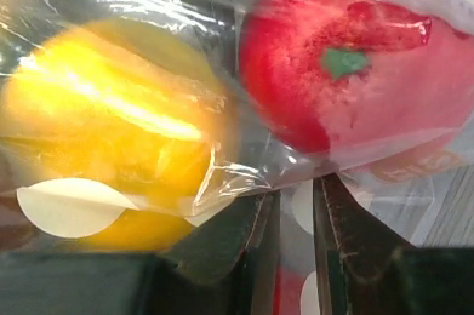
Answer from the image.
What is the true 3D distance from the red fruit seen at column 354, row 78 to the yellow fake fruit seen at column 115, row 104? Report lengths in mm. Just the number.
60
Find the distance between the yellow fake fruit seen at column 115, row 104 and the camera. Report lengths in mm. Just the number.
120
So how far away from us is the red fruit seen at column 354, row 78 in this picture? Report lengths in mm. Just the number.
116
